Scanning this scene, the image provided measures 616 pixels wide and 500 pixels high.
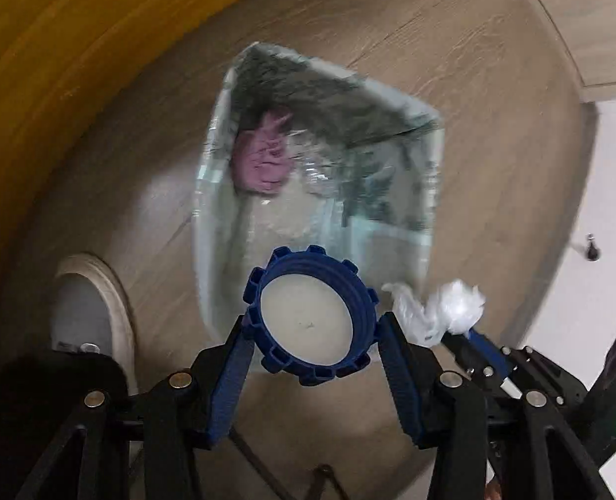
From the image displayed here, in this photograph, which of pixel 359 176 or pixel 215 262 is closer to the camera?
pixel 215 262

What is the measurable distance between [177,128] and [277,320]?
0.354 metres

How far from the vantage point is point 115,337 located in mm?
336

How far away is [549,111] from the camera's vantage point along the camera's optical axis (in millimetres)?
660

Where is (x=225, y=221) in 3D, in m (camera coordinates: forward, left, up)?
(0.292, 0.082, 0.028)

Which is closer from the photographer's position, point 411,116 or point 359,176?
point 411,116

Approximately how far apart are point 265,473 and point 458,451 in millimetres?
423

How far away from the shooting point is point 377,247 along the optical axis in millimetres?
342

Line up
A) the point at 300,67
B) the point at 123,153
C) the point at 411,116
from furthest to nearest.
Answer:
1. the point at 123,153
2. the point at 411,116
3. the point at 300,67

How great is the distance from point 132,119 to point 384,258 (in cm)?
37.7

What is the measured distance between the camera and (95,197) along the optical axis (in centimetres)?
34.0

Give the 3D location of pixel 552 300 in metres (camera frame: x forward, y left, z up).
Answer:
(0.605, -0.643, -0.136)

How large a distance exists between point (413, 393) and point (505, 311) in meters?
0.761

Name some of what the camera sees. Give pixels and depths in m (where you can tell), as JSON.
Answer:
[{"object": "blue notched jar lid", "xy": [311, 315], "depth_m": 0.130}, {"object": "clear-lined trash bin", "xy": [318, 151]}]

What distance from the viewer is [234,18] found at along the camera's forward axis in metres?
0.363

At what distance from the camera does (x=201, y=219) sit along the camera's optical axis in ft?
0.721

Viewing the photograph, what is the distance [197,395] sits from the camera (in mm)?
75

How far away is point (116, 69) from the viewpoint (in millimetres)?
227
